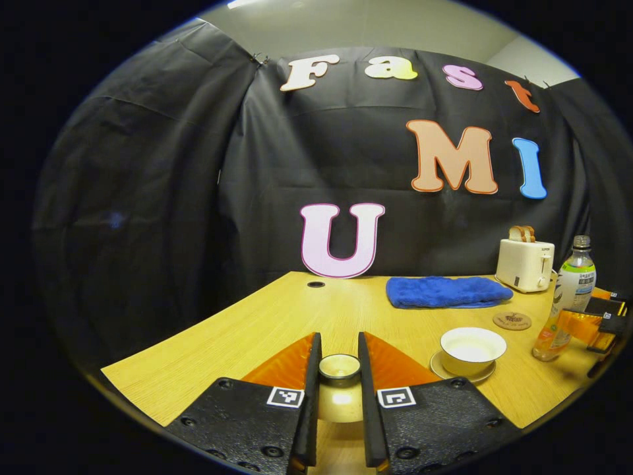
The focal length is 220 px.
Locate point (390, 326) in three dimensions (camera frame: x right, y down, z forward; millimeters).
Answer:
(131, 186, 339)

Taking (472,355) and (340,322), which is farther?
(340,322)

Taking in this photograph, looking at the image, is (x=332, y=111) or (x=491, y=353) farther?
(x=332, y=111)

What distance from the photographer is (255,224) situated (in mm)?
745

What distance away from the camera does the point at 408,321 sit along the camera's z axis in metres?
0.351

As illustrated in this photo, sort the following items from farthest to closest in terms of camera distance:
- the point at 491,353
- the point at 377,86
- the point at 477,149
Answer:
1. the point at 377,86
2. the point at 477,149
3. the point at 491,353

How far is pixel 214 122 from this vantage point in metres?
0.592

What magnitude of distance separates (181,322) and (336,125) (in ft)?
3.134

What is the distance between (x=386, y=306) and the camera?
1.445 feet

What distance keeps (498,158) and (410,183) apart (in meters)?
0.409

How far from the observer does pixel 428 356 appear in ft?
0.726

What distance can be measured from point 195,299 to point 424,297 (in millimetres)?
646

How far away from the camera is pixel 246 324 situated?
0.343 meters

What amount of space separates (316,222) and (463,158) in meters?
0.616

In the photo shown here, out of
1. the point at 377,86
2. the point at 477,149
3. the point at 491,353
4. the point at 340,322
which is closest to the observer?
the point at 491,353

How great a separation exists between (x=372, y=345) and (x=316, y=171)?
747 millimetres

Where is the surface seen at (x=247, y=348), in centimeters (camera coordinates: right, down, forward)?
(-10.8, 18.4, 26.3)

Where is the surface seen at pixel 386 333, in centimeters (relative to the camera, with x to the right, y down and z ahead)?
(11.6, 18.8, 31.3)

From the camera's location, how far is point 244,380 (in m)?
0.066

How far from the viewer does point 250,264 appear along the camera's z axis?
2.378ft

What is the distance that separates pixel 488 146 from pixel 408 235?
21.21 inches

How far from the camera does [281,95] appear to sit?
2.544 feet
